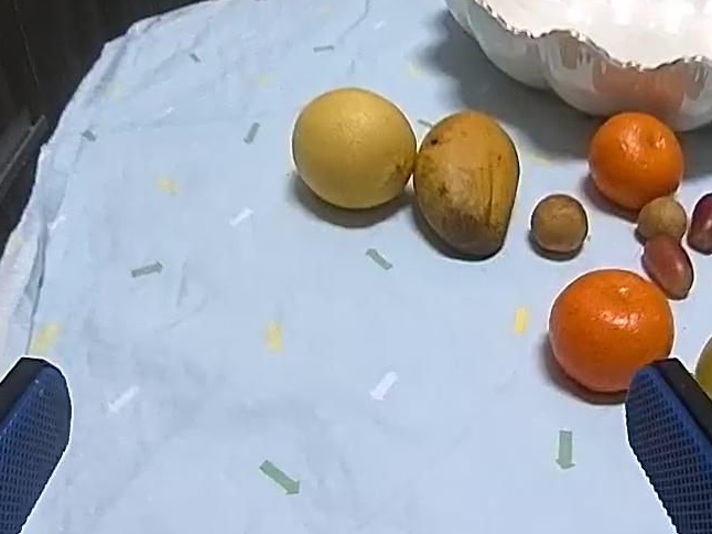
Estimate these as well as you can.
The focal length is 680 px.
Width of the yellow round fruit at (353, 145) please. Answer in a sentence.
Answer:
The real width of the yellow round fruit at (353, 145) is roughly 55 mm.
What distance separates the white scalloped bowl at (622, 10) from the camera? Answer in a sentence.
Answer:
From the viewpoint of this photo, the white scalloped bowl at (622, 10) is 478 mm away.
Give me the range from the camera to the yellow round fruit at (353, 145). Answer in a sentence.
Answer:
The camera sees the yellow round fruit at (353, 145) at a depth of 289 mm.
